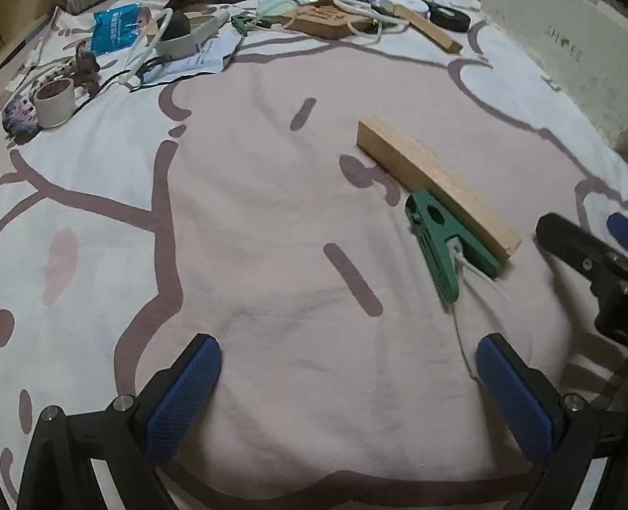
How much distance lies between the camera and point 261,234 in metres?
0.13

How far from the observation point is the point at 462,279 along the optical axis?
0.396 ft

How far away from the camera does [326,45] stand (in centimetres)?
21.6

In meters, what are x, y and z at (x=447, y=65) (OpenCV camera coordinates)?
(0.109, -0.160, 0.206)

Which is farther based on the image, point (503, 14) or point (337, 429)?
point (503, 14)

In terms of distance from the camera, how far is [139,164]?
0.16 meters

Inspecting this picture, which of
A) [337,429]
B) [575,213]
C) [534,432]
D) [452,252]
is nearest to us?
[534,432]

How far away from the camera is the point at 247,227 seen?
136mm

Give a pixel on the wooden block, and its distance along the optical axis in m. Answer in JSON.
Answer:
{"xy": [437, 187], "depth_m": 0.127}

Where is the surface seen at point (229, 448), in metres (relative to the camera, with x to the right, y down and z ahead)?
(-0.032, 0.069, 0.092)

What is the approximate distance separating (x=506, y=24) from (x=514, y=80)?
172 millimetres

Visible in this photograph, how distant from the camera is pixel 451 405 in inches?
3.83

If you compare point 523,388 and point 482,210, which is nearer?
point 523,388

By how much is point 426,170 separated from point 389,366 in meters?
0.09

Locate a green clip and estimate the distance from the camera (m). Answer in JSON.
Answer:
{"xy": [442, 247], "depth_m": 0.117}

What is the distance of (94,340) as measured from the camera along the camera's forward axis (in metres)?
0.11

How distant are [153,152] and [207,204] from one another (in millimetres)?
64

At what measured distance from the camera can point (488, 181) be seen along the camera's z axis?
147mm

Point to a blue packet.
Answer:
(116, 27)

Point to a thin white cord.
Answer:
[470, 266]

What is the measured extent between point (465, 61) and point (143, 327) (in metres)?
0.31
